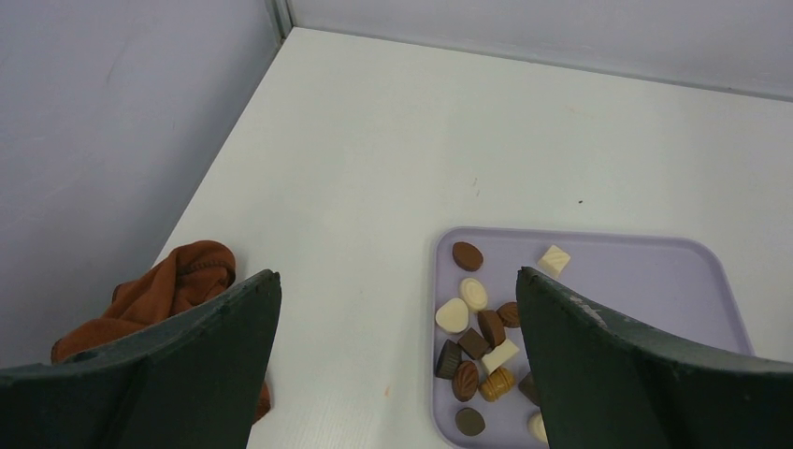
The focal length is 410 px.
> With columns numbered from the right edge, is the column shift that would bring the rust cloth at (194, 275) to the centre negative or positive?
Negative.
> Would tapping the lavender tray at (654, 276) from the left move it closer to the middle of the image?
No.
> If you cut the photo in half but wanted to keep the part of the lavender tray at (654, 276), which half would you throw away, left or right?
Left.
